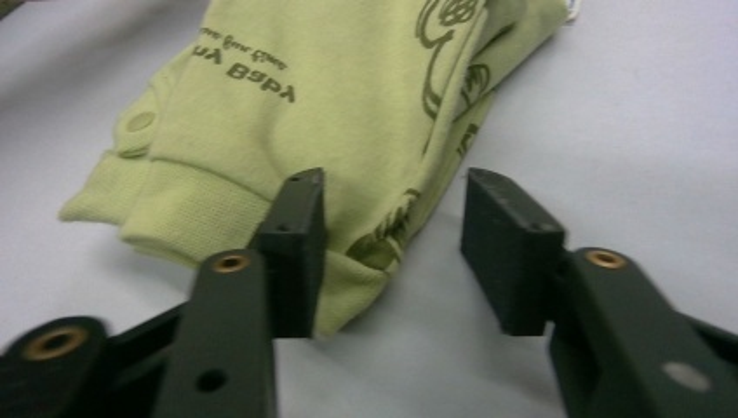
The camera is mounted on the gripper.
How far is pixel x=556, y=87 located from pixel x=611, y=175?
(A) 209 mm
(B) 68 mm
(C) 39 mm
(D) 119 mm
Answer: (C)
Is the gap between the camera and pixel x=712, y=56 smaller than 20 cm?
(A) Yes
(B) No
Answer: (A)
